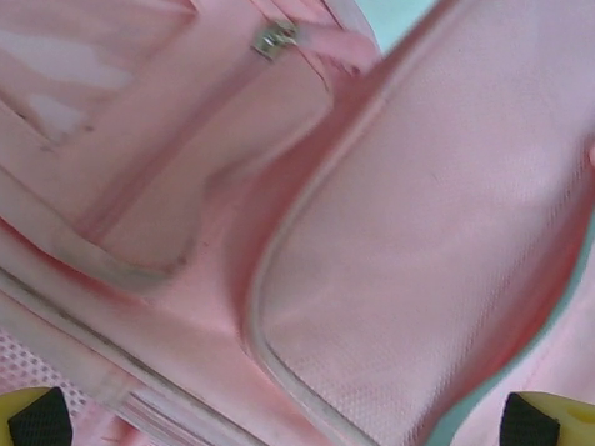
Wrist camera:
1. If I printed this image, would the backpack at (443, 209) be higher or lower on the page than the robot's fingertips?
higher
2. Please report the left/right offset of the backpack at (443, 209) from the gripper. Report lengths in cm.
5.9 cm right
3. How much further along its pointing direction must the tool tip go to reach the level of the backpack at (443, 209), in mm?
99 mm
